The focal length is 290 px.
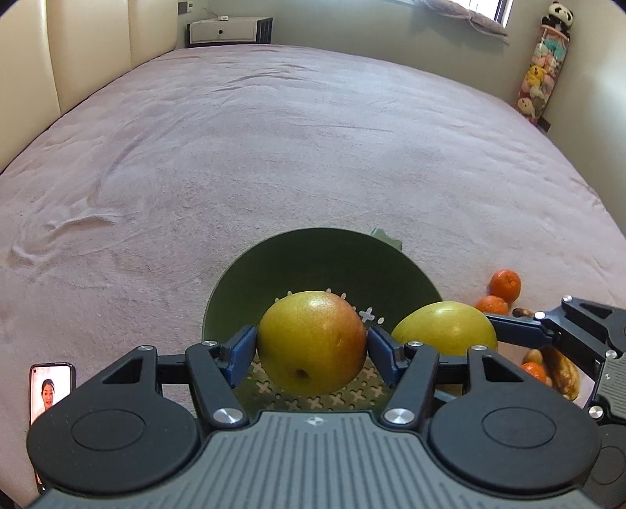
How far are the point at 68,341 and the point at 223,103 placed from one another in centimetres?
61.5

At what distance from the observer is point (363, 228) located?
1.259ft

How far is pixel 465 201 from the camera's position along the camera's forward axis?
1.506ft

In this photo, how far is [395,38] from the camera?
1.560m

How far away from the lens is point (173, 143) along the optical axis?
0.480m

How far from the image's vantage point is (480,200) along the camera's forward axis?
1.544 ft

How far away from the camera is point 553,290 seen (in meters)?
0.350

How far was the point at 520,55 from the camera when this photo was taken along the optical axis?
141.2 cm

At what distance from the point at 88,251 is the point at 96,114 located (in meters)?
0.596

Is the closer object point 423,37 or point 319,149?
point 319,149

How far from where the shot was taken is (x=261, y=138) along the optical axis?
0.513m

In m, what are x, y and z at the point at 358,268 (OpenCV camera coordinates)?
(0.042, 0.005, 0.274)

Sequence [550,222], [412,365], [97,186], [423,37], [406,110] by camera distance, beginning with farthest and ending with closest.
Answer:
[423,37]
[406,110]
[550,222]
[97,186]
[412,365]

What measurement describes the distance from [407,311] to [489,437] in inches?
8.53

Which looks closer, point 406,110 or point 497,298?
point 497,298

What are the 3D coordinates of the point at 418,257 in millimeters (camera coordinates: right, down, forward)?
(135, -6, 364)

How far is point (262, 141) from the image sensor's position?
503 mm

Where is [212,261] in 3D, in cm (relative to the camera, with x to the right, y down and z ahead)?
(-11.6, -0.1, 32.0)

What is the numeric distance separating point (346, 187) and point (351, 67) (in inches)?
33.16

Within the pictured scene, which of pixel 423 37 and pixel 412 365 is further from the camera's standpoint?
pixel 423 37

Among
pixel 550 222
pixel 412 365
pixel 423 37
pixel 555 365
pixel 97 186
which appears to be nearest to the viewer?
pixel 412 365

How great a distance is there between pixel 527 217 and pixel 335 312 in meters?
0.543

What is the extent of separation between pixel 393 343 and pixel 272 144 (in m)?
0.471
